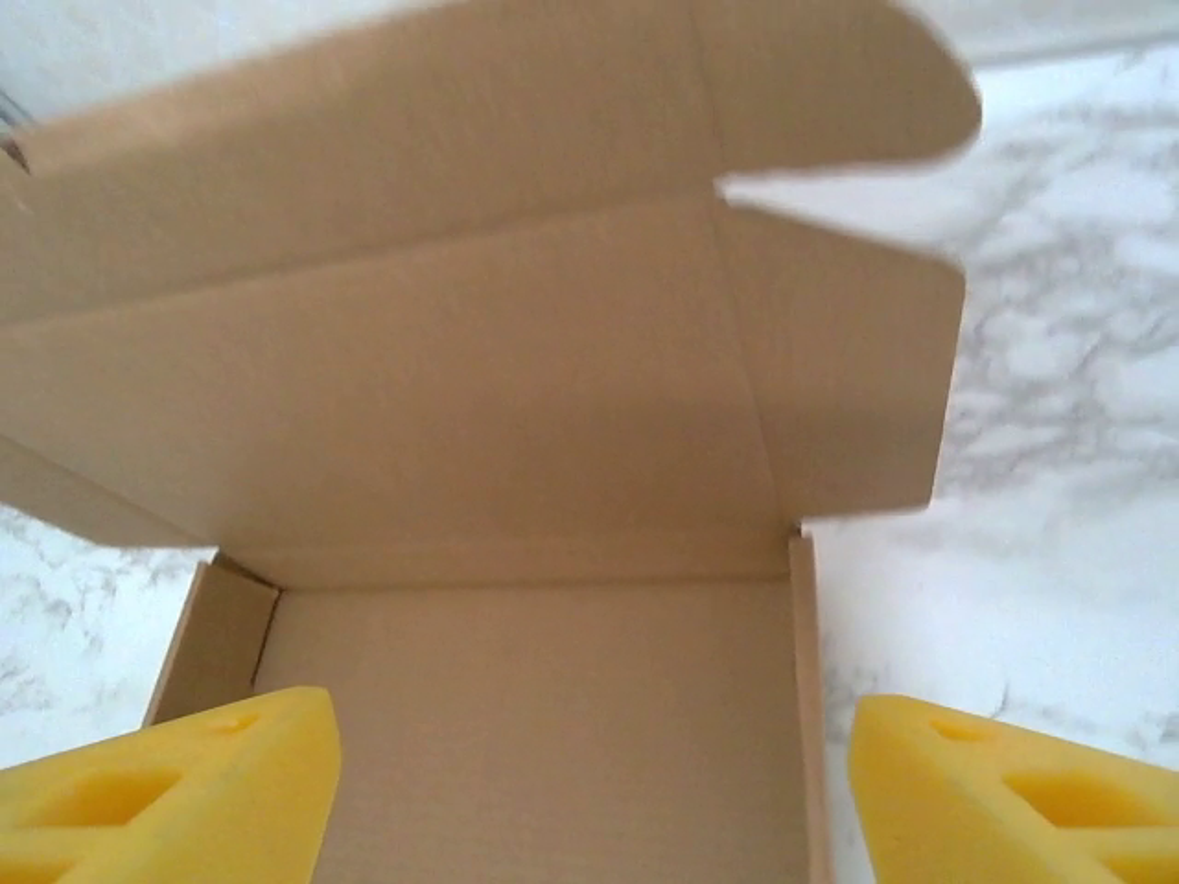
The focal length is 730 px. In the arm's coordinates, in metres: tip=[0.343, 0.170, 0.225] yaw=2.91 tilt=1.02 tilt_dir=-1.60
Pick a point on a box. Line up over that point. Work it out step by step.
Box: pixel (395, 312)
Where the gripper would land: (773, 837)
Offset right in the image ≈ -0.057 m
Offset up in the image ≈ 0.103 m
Image right, in the arm's axes = (cos(yaw), sin(yaw)) = (cos(2.91), sin(2.91)) = (-0.973, 0.230)
Image up, in the arm's axes = (-sin(yaw), cos(yaw)) = (-0.230, -0.973)
Move = offset right × image right + offset up × image up = -0.057 × (-0.973, 0.230) + 0.103 × (-0.230, -0.973) = (0.032, -0.113) m
Target = tip + move = (0.343, 0.170) + (0.032, -0.113) = (0.375, 0.057) m
Distance to move = √(0.032² + (-0.113)²) = 0.117 m
Lined up before the move (within 0.02 m)? 0.117 ≥ 0.02, so no
